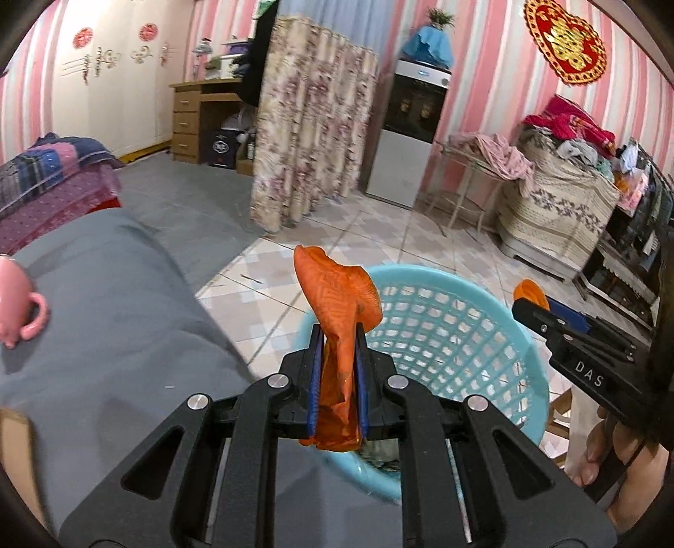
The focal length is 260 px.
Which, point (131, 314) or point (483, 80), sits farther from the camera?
point (483, 80)

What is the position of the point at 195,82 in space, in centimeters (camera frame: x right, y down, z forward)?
(-112.3, -146.8, 143.7)

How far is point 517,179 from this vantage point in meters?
1.392

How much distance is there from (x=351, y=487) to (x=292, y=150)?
1053 millimetres

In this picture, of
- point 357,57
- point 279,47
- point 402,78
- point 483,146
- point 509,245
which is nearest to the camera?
point 279,47

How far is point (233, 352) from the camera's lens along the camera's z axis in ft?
0.736

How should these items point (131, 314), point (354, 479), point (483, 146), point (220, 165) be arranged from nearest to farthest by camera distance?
point (354, 479), point (131, 314), point (483, 146), point (220, 165)

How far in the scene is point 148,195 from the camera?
1.353 metres

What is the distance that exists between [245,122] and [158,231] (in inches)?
45.28

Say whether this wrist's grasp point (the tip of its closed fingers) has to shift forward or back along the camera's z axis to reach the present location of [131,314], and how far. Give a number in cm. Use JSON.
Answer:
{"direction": "forward", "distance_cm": 4.3}

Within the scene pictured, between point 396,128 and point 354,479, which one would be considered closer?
point 354,479

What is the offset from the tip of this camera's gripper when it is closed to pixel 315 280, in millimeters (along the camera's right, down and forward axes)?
(-10, -29, -7)

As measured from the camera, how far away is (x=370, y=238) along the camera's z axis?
4.377 feet

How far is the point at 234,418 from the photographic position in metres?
0.062

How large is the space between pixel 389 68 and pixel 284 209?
54.98 inches

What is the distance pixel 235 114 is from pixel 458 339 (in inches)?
87.20

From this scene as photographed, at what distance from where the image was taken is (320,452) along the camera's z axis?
13.6 cm

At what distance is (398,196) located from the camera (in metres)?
1.729

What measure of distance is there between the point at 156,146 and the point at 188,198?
58.80 inches

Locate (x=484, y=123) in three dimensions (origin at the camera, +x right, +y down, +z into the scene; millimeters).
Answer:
(1089, -1068, 1486)

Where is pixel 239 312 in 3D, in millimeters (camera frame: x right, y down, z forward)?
(-324, 148, 819)

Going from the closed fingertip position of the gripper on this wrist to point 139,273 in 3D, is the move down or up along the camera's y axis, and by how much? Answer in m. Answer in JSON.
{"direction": "up", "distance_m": 0.029}

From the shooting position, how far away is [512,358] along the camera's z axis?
23.4 centimetres

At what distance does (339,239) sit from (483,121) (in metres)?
1.444

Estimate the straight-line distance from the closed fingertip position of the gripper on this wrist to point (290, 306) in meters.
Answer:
0.773

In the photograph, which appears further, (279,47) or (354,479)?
(279,47)

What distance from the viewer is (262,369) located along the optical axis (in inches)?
26.66
